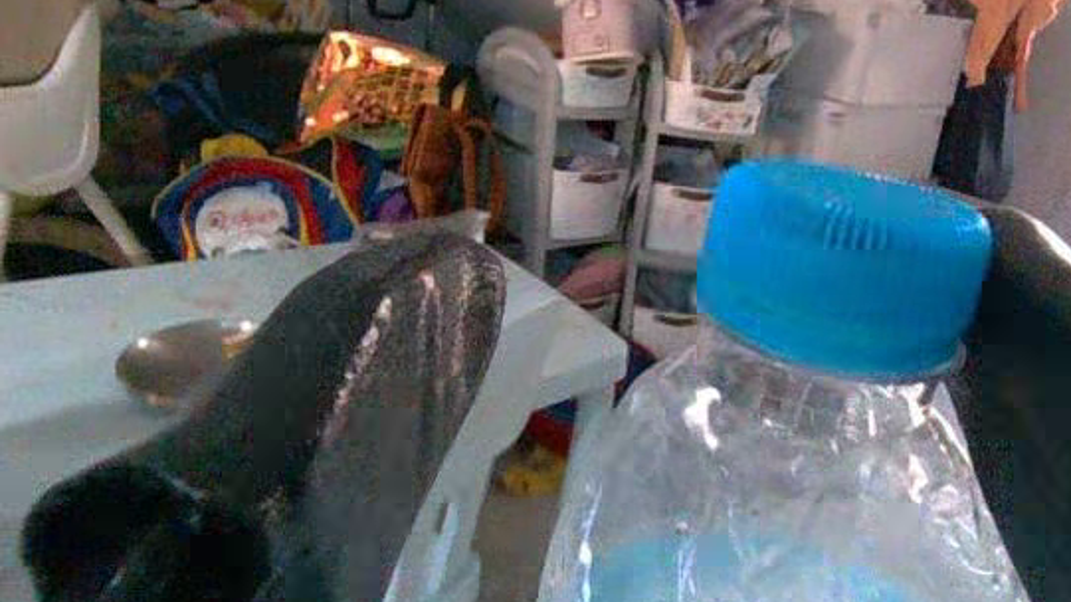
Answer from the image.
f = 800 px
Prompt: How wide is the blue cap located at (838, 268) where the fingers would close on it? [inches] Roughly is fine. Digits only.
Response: 1

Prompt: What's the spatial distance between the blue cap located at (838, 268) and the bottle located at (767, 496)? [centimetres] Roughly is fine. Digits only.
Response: 4

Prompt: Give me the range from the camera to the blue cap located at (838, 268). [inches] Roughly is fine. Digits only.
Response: 3

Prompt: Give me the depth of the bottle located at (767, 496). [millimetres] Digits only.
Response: 106

